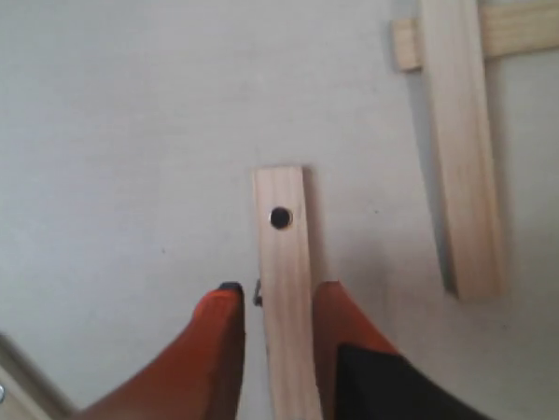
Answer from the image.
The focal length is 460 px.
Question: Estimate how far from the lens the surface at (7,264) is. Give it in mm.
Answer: 161 millimeters

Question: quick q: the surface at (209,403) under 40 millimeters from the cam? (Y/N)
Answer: N

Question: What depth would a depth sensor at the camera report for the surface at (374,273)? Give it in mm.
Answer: 162 millimeters

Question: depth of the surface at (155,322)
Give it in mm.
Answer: 162 millimeters

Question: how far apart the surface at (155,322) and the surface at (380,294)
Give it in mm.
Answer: 79 millimeters

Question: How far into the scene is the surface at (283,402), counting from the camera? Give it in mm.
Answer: 159 millimeters

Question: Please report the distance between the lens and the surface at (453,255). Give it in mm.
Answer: 154 millimeters

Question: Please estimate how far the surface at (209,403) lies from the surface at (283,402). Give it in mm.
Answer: 94 millimeters

